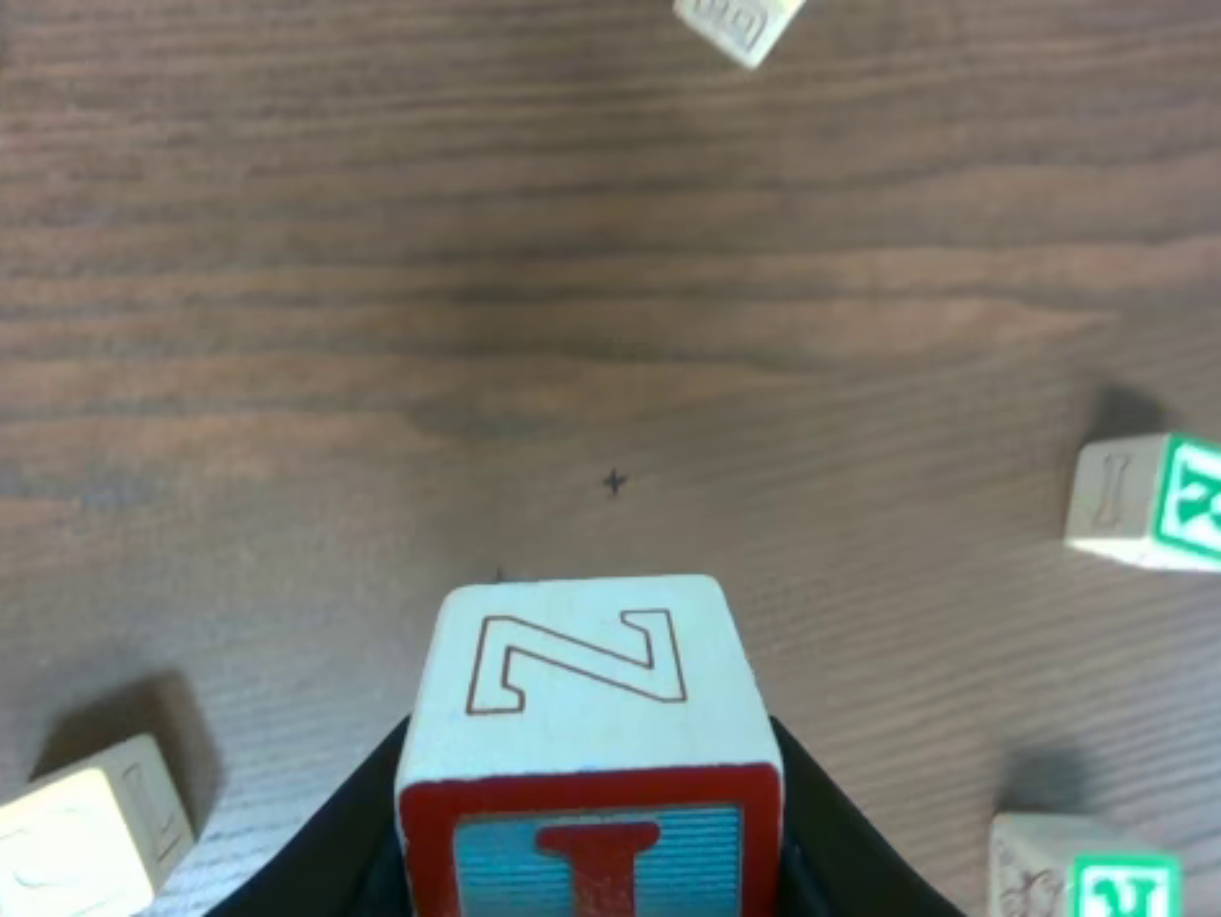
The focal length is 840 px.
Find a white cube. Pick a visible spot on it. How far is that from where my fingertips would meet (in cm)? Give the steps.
Where the fingertips would meet: at (577, 760), depth ~ 9.5 cm
White cube: at (1165, 490), depth ~ 21.0 cm
Forward = object depth - fingertip depth = 21.0 - 9.5 = 11.5 cm
Right of the fingertips ~ 14.8 cm
Down from the fingertips ~ -2.7 cm
Straight-line distance = sqrt(forward**2 + right**2 + down**2) = sqrt(11.5**2 + 14.8**2 + (-2.7)**2) = 18.9 cm
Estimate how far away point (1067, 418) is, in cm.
24.1
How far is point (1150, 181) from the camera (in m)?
0.253
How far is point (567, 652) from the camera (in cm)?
7.9
